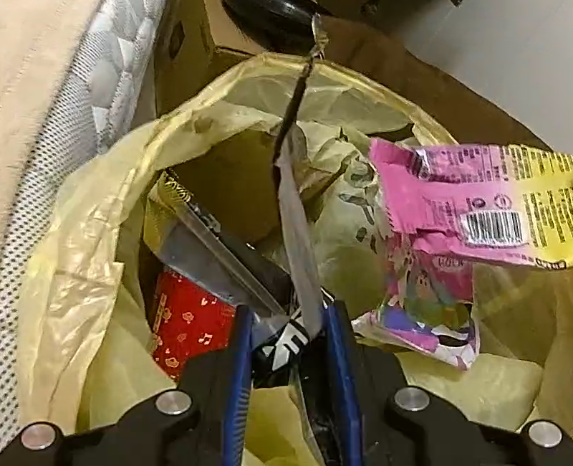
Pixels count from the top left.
Please report the distance between the lens and pixel (427,241). Give it in centimeters. Answer in JSON. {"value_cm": 17.0}
Please report the distance between the lens and pixel (64,441). Give it in centimeters. Answer in JSON. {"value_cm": 6.6}
Please report the distance between the lens and pixel (348,419). Give it in centimeters. Answer in JSON. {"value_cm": 7.6}
Please report the distance between the lens and pixel (414,0). Give it in centimeters. Answer in JSON. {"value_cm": 149.4}
Please report the distance between the lens and pixel (5,394). Give it in centimeters. Answer in JSON. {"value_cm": 11.1}
Please report the distance between the lens and pixel (426,78). Give it in centimeters. Answer in JSON. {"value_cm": 40.0}
What depth does the camera see pixel (435,151) at, in centimeters? Answer in JSON. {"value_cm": 19.3}
